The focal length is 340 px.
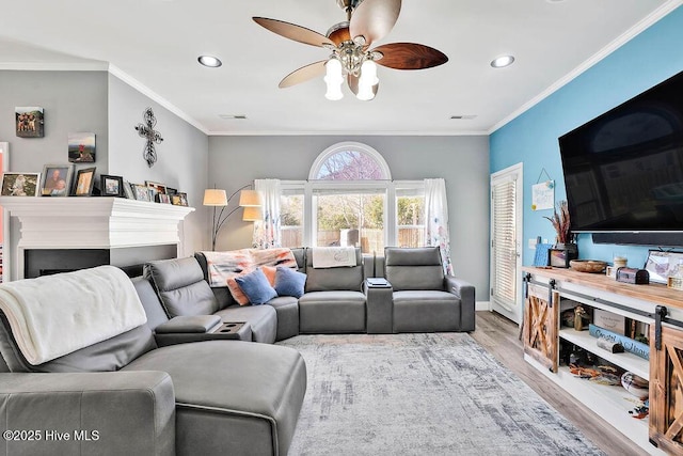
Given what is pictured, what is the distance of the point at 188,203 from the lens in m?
4.29

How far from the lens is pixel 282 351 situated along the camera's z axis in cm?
211

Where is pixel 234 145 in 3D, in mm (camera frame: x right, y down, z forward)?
(-1546, -1184, 4969)

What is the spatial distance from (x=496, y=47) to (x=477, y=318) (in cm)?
326

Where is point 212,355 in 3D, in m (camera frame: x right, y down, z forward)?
(-0.72, 0.71, 1.93)

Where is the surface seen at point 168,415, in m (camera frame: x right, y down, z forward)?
(-0.70, 0.76, 1.40)

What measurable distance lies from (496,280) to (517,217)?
1079 mm

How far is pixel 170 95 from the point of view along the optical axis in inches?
139

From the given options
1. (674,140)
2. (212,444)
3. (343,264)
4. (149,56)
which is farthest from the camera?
(343,264)

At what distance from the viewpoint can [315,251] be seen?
442cm

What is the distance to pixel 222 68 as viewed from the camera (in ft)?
9.60

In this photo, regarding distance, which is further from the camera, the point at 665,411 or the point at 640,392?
the point at 640,392

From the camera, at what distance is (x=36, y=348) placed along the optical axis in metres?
1.47

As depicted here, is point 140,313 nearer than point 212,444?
No

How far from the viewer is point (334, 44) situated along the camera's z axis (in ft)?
6.19

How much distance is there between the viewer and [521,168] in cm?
400

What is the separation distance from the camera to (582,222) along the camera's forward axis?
8.60 feet

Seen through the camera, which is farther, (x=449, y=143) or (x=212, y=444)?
(x=449, y=143)

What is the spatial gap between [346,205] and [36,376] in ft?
12.9

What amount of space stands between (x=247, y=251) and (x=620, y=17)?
3.85 meters

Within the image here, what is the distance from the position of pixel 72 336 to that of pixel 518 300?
13.8 ft

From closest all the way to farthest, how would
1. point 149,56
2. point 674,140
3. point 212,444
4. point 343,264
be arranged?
1. point 212,444
2. point 674,140
3. point 149,56
4. point 343,264

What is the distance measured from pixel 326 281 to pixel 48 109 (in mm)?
3134
